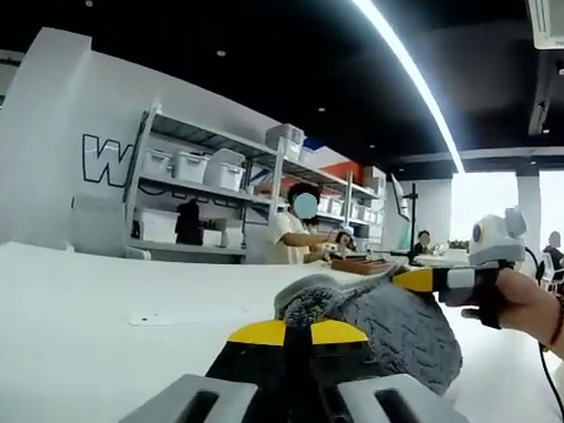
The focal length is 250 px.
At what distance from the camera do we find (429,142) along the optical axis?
155.93 inches

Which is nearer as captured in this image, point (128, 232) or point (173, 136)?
point (128, 232)

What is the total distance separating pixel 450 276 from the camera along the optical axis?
0.230 metres

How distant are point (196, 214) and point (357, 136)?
3.145 meters

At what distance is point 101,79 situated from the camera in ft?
5.937

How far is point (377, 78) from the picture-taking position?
104.17 inches

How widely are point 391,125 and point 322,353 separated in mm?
4313

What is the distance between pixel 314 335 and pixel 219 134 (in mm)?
2464

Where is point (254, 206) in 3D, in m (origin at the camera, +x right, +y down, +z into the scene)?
(-0.343, -0.066, 3.073)

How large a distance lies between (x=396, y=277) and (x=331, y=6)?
2466 millimetres

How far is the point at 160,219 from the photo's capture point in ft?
6.793

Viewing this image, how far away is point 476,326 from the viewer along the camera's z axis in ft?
1.352

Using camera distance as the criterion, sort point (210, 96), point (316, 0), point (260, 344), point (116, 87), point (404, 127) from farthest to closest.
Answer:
point (404, 127)
point (210, 96)
point (116, 87)
point (316, 0)
point (260, 344)

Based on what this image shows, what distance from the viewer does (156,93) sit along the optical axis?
7.554ft

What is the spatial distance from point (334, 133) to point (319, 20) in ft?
7.838

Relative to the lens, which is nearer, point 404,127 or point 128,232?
point 128,232

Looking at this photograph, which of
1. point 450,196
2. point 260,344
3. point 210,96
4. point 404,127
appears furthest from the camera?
point 450,196

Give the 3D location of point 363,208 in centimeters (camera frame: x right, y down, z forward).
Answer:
(147.7, -5.1, 432.9)

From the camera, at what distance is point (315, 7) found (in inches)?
68.08

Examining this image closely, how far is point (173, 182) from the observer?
6.582ft

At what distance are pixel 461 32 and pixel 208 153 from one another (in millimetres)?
3119

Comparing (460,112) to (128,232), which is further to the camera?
(460,112)

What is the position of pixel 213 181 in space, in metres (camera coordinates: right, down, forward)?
(-0.632, -0.273, 2.209)
